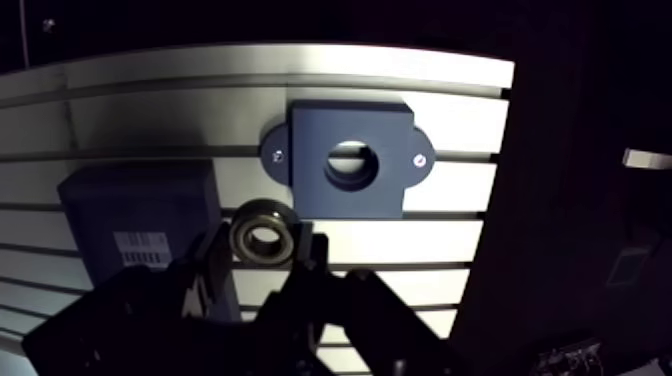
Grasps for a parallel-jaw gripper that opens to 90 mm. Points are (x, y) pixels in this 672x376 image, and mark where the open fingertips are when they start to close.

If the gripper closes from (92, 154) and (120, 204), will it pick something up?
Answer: Yes

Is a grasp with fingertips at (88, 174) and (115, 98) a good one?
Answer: No

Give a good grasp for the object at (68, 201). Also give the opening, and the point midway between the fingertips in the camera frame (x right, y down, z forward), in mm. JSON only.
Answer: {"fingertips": [[131, 154], [140, 201]], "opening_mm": 37, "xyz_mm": [-146, -15, 258]}

